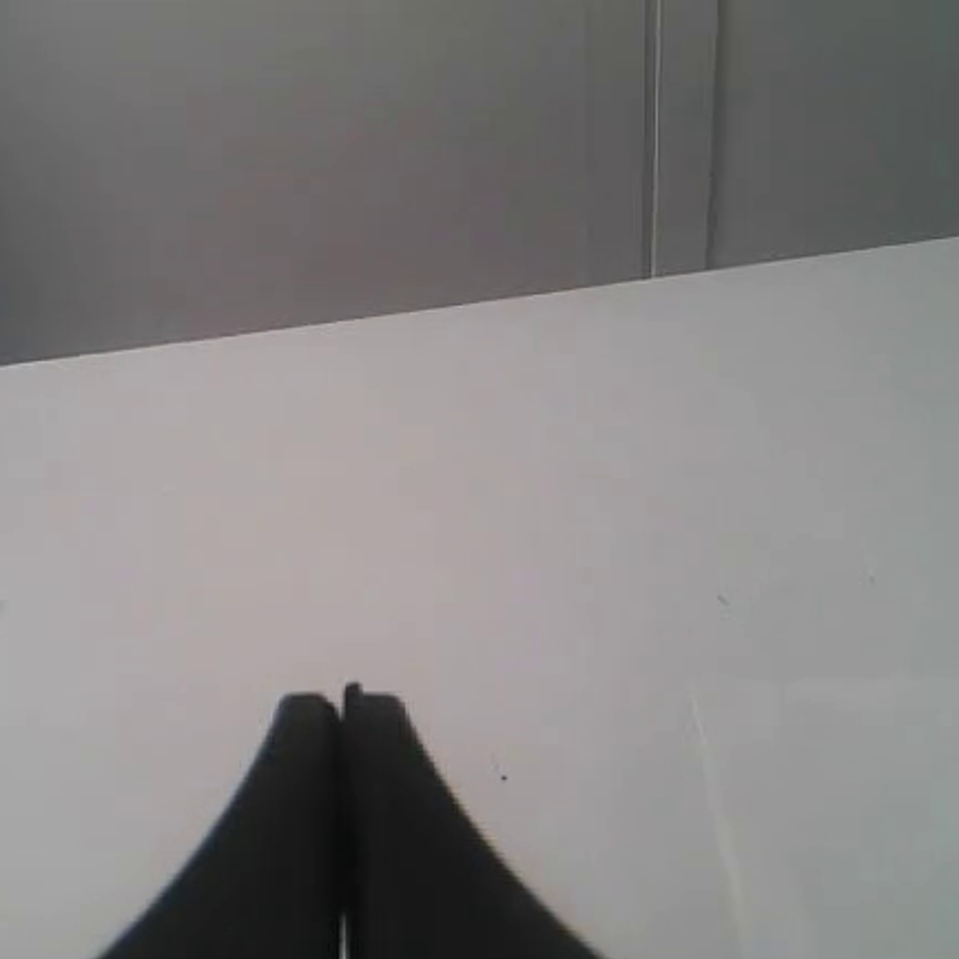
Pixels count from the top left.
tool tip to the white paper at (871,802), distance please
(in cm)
27.2
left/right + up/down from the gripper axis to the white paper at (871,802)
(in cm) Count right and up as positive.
[16.2, -13.3]
